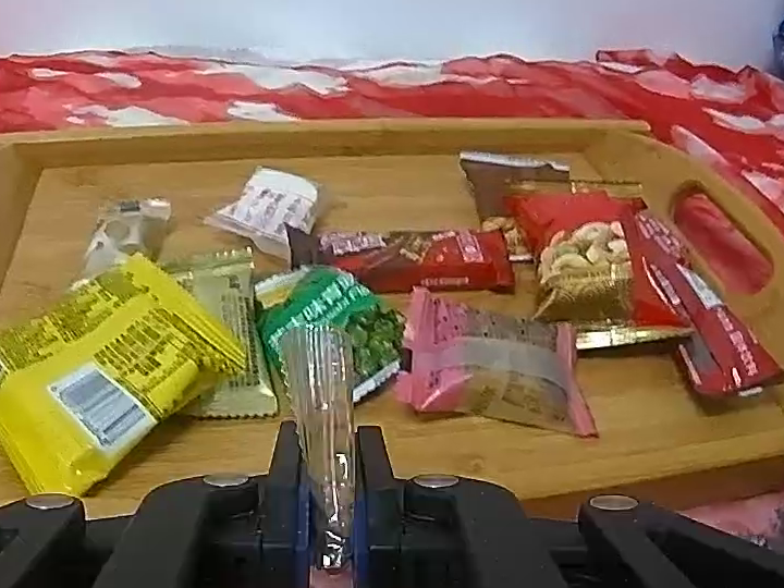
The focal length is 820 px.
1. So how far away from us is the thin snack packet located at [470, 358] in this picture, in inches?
10.0
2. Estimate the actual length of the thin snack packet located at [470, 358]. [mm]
57
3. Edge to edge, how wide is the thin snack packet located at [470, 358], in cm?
3.4
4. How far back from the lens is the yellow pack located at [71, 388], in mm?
242
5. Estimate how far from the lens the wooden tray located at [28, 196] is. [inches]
14.8
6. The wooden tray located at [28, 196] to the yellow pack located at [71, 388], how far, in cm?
16.5
